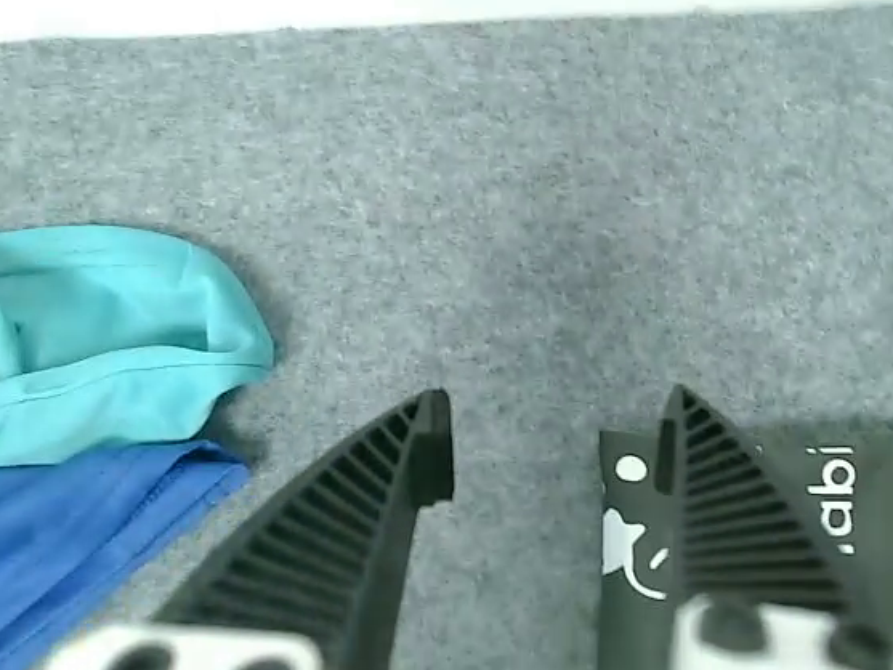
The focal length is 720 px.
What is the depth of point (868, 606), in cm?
8.0
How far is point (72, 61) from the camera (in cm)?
33.7
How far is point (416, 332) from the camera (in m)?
0.310
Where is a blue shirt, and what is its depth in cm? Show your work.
Pixel: (82, 529)
Edge pixels: (25, 467), (123, 580)
Apparent span = sqrt((123 - 25)**2 + (580 - 467)**2) = 150 px
Physical span ~ 5.4 cm
Depth = focal length * physical span / apparent span = 720 * 5.4 / 150 = 25.9 cm
